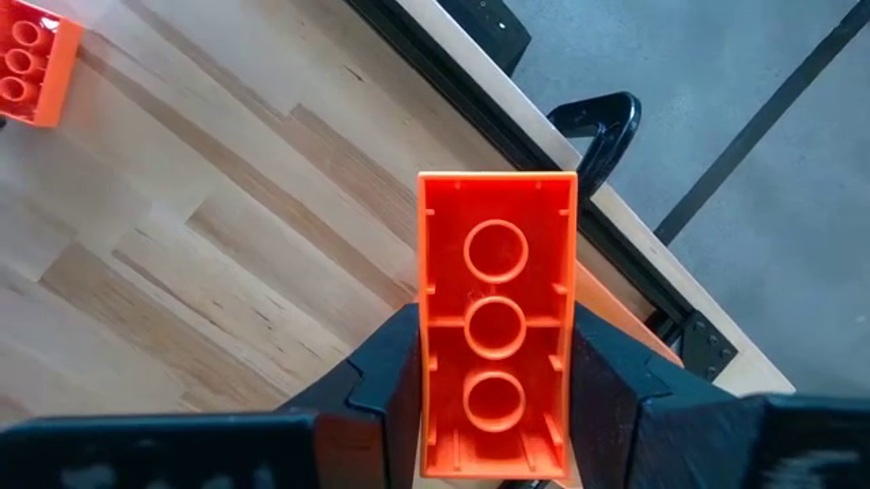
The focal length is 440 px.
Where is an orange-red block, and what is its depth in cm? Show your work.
Position in the image: (496, 218)
Opposite edges: (422, 326), (571, 326)
Size in pixels = 571 − 422 = 149 px
True size ≈ 3.0 cm
Depth = focal length × true size ÷ size in pixels = 440 × 3.0 ÷ 149 = 8.9 cm
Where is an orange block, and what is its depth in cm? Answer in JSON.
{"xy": [41, 35], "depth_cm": 25.3}
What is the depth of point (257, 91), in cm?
29.6
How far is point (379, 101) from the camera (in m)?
0.312
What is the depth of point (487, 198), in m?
0.089
